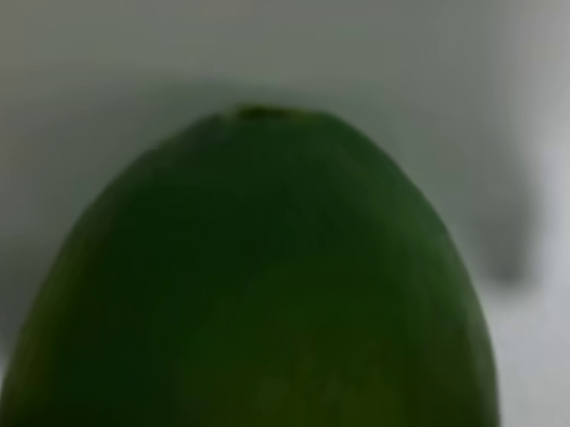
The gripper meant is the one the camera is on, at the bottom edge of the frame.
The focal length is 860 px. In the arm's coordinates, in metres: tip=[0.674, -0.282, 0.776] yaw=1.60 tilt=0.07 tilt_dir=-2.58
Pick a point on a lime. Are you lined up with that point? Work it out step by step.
Lime: pixel (244, 353)
Going straight down, the gripper lands at: (293, 425)
Gap right in the picture ≈ -0.006 m
Gap up in the picture ≈ 0.021 m
Picture right, in the arm's axes = (cos(yaw), sin(yaw)) = (cos(1.60), sin(1.60)) = (-0.029, 1.000)
Picture up, in the arm's axes = (-sin(yaw), cos(yaw)) = (-1.000, -0.029)
Move = gap right × picture right + gap up × picture up = -0.006 × (-0.029, 1.000) + 0.021 × (-1.000, -0.029) = (-0.021, -0.007) m
Goal = tip + move = (0.674, -0.282) + (-0.021, -0.007) = (0.653, -0.289) m
Length of the move = √((-0.021)² + (-0.007)²) = 0.022 m
Lined up (within 0.02 m)? 0.022 ≥ 0.02, so no
